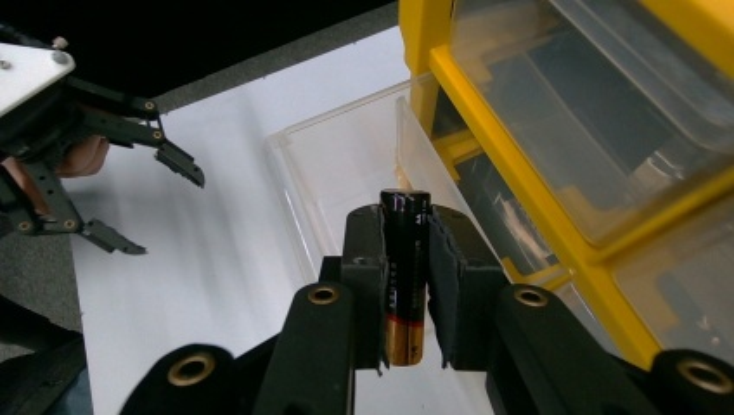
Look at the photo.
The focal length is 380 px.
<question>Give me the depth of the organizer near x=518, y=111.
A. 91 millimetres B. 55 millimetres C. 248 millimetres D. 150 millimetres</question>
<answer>D</answer>
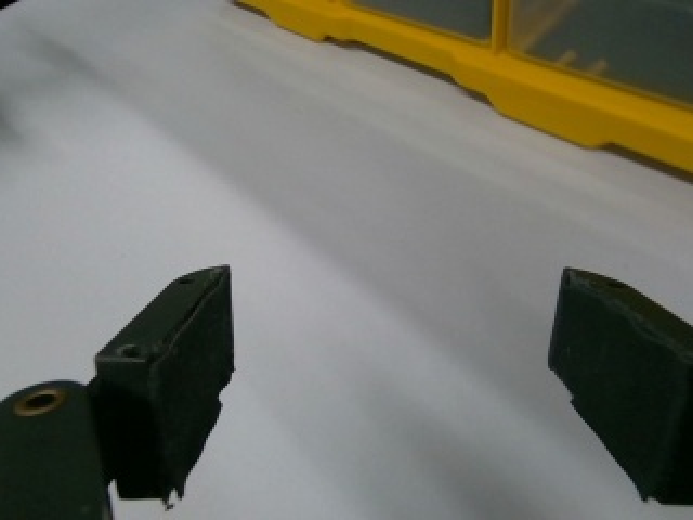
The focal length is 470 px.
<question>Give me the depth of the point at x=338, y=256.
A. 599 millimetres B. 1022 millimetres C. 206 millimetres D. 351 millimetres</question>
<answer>C</answer>
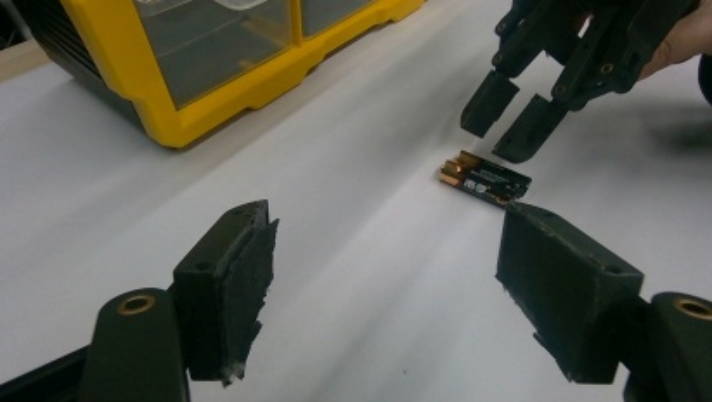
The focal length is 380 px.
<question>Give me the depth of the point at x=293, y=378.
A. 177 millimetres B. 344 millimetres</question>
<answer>A</answer>
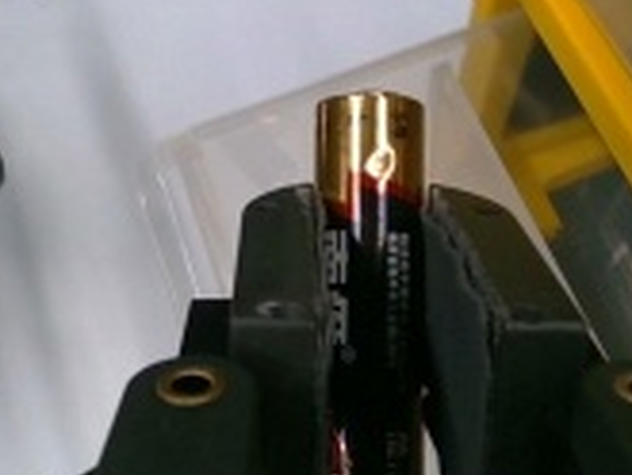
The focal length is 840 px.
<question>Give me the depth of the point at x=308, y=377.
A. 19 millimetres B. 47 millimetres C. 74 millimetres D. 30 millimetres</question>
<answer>C</answer>
